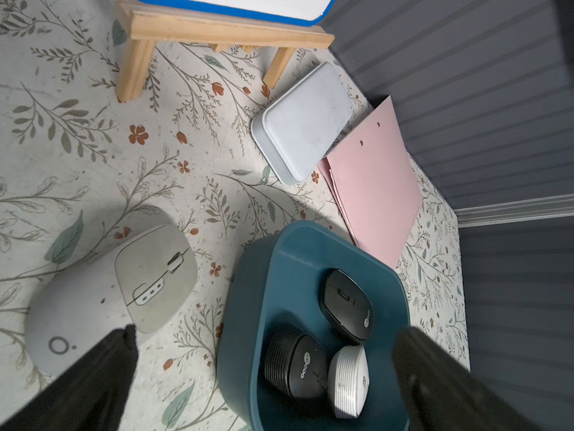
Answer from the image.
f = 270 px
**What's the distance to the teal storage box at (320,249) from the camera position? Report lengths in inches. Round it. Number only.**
12

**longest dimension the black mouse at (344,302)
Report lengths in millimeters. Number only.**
90

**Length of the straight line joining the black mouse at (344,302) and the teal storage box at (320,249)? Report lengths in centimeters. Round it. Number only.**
8

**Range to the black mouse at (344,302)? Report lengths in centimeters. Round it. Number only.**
33

